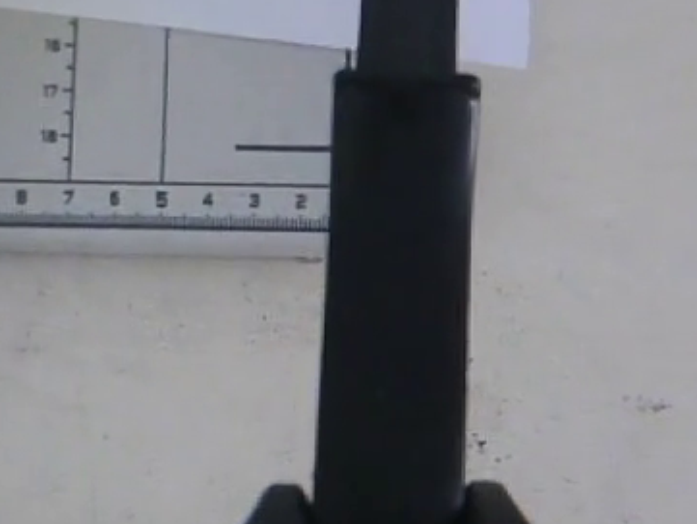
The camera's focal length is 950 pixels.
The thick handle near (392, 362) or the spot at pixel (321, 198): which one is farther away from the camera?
the spot at pixel (321, 198)

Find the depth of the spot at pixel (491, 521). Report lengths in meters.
0.097 m

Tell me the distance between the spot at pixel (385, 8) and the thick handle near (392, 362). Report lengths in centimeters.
4.1 cm

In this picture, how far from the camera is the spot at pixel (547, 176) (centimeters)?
23.9 cm

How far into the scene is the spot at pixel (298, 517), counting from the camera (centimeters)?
10.2 cm

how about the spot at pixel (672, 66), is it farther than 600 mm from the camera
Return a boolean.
false

